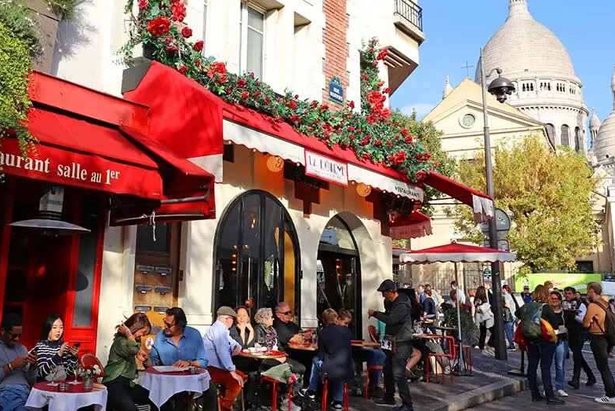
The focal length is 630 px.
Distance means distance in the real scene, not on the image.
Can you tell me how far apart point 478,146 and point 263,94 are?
39.1m

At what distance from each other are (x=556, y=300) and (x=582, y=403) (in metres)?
1.68

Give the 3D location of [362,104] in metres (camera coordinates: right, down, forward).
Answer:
(1.15, -2.14, 13.34)

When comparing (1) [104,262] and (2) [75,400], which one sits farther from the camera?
(1) [104,262]

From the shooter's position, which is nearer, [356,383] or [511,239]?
[356,383]

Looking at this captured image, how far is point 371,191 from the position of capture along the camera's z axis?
13.2m

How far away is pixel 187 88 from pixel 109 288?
2734 mm

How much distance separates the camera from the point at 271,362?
8.63 m

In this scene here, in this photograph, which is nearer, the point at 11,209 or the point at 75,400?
the point at 75,400

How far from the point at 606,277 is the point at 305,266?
134 ft

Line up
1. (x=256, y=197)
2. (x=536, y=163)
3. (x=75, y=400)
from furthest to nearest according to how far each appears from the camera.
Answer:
1. (x=536, y=163)
2. (x=256, y=197)
3. (x=75, y=400)

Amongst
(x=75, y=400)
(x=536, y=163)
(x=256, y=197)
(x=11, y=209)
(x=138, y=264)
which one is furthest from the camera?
(x=536, y=163)

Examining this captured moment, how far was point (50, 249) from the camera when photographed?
25.0ft

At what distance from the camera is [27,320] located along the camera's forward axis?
7.52m

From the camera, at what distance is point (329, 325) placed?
8709 millimetres

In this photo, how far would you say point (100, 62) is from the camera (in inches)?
319

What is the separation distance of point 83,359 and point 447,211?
3636 centimetres

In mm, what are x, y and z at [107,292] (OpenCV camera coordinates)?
(-2541, 1103, 7884)

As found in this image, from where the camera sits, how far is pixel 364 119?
12140 millimetres

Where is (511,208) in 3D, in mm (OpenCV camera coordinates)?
(11152, 124, 35800)

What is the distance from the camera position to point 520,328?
1145 centimetres

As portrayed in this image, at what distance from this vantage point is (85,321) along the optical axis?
7.64 meters

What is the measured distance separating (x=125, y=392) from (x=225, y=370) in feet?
6.04
